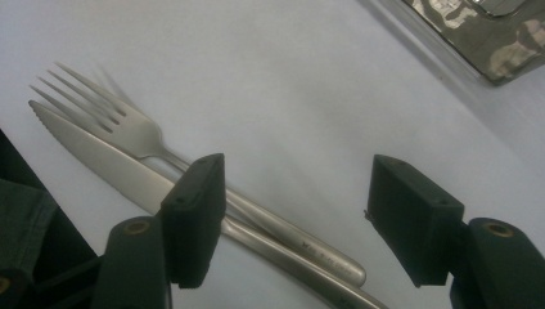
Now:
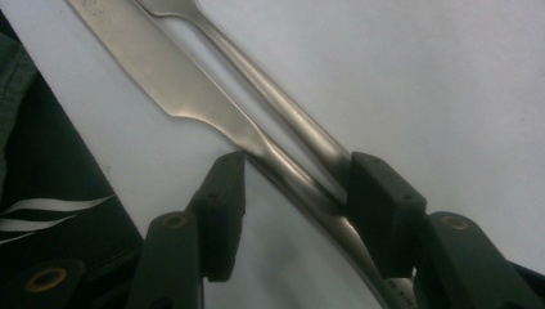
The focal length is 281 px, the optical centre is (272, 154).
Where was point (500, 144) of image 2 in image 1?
hidden
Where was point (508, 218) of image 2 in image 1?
hidden
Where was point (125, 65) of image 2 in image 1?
[122, 194]
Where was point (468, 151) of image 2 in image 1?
hidden
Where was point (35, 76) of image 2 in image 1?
[55, 212]
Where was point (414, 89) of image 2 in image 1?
[327, 165]
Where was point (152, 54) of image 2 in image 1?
[139, 183]
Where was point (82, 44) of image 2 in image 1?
[92, 187]
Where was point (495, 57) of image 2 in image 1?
[378, 130]
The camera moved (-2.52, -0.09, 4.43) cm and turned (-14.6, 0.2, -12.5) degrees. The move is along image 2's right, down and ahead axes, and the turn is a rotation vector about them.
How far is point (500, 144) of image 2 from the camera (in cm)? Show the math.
In image 1: hidden, so can't triangulate
Depth by eye ≈ 12.1 cm
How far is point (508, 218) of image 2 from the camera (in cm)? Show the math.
In image 1: hidden, so can't triangulate
Depth by eye ≈ 12.3 cm
